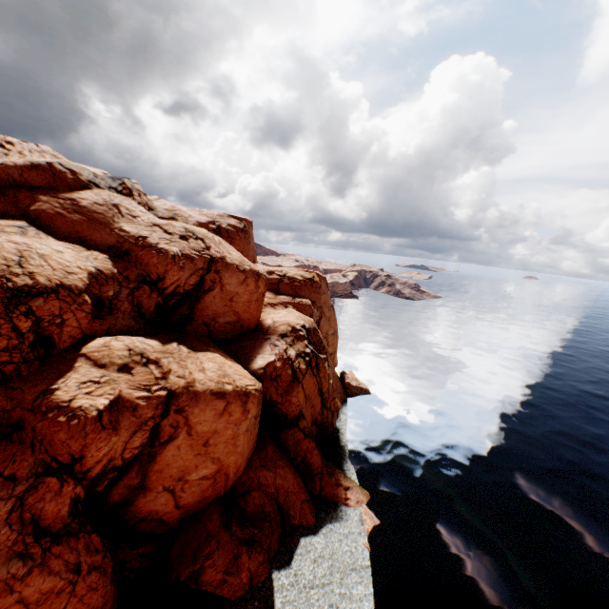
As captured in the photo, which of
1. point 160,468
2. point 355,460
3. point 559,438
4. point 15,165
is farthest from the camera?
point 559,438

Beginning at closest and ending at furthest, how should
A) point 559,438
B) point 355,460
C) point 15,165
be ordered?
point 15,165 < point 355,460 < point 559,438

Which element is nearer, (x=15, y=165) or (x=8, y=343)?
(x=8, y=343)

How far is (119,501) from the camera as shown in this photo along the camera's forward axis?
2114cm

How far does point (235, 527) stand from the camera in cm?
2298

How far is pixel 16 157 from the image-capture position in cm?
3206

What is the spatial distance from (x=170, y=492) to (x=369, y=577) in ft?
58.2

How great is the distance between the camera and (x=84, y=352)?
69.3 feet

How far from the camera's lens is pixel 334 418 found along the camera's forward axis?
4219 centimetres

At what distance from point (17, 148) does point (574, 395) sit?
9691cm

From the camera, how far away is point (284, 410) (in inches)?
1253

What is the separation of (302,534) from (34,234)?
1314 inches

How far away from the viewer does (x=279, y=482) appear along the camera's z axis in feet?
89.8

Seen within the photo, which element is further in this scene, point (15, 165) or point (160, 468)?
point (15, 165)

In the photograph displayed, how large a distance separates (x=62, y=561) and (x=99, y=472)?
433cm

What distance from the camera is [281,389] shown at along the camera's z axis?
3231 cm

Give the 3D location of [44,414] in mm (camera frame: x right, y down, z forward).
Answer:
(-14877, 6283, 17406)

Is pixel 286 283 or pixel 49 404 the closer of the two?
pixel 49 404

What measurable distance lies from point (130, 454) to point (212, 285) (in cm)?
1816

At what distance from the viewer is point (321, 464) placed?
106 feet

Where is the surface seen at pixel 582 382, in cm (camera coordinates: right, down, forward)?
(6256, 1743, 6844)

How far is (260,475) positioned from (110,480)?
38.0ft

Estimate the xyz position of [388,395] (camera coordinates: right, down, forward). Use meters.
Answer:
(15.10, 16.29, 54.59)
